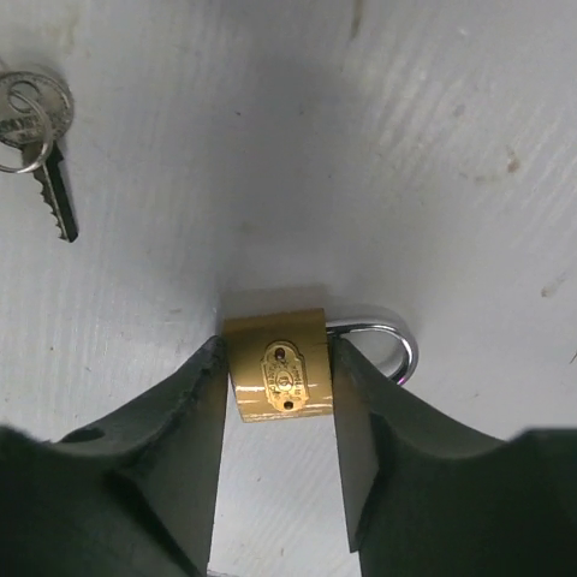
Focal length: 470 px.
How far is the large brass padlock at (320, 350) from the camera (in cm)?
15.1
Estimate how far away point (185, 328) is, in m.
0.148
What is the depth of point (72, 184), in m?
0.124
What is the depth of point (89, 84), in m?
0.112
